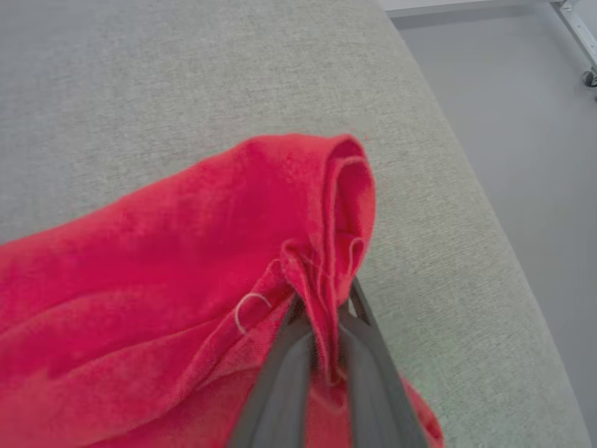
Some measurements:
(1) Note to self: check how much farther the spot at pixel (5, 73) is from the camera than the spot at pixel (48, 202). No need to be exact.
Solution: 3 cm
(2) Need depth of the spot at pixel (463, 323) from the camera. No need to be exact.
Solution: 17 cm
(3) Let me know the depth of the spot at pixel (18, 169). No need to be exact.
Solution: 17 cm
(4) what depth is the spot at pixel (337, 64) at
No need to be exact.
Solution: 22 cm
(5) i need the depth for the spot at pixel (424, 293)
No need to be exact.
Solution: 17 cm
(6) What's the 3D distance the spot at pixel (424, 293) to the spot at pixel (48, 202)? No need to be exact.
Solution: 21 cm
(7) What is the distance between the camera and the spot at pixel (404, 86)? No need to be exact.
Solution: 22 cm
